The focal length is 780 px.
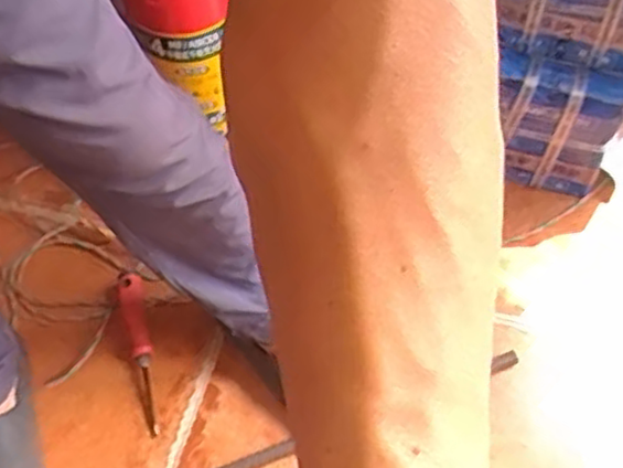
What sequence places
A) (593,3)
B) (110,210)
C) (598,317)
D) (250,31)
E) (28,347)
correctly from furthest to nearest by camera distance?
(598,317) → (28,347) → (593,3) → (110,210) → (250,31)

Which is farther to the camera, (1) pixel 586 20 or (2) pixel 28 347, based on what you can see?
(2) pixel 28 347

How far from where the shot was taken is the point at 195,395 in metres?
0.929

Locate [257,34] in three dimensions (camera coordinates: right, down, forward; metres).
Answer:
(-0.015, -0.055, 0.214)

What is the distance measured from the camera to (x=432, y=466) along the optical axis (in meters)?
0.195

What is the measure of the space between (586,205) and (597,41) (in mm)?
254

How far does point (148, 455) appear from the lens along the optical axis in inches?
35.27

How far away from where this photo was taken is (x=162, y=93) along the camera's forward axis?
1.998 ft

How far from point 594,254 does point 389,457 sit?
96.1 cm

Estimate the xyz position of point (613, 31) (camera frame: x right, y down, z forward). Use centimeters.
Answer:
(32.3, -21.6, 82.0)

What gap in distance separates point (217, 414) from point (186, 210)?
321 millimetres

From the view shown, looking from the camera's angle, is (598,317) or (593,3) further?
(598,317)

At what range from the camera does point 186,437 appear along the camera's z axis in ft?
2.960

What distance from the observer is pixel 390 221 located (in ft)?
0.649

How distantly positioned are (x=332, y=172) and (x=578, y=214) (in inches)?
35.65

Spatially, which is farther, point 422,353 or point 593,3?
point 593,3

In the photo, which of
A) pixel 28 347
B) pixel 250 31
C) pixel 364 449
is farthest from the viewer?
pixel 28 347

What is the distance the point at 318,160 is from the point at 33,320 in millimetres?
870

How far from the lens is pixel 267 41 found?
211 millimetres

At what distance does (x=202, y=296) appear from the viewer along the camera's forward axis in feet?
2.699

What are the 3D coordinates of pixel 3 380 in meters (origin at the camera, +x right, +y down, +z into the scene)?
(-0.348, 0.165, 0.887)

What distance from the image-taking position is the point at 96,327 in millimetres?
978

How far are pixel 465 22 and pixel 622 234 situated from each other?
3.075 feet
